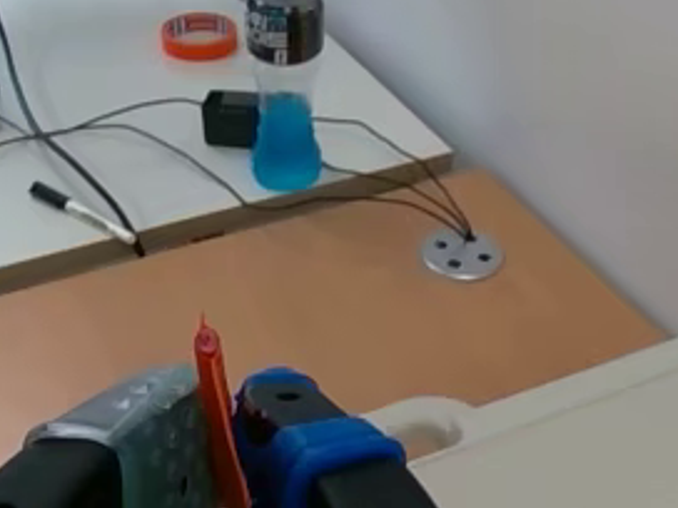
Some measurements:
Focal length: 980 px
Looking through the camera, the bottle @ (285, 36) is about 87.8 cm away.
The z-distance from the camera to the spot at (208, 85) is 112.8 cm.
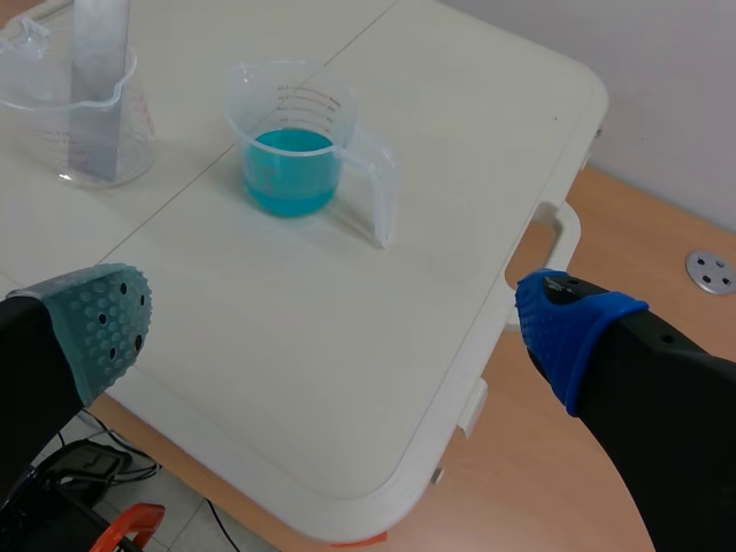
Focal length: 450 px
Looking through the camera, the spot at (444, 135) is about 43.2 cm away.
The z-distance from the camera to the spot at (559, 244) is 39.9 cm.
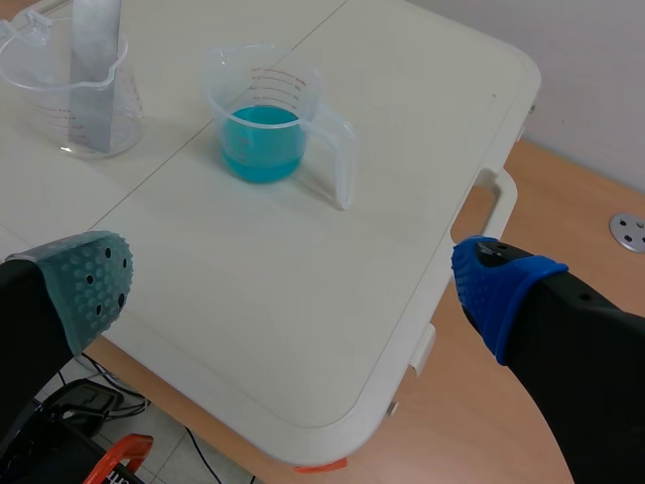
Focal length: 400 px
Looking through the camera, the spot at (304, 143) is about 34.7 cm away.
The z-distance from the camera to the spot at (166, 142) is 37.7 cm.
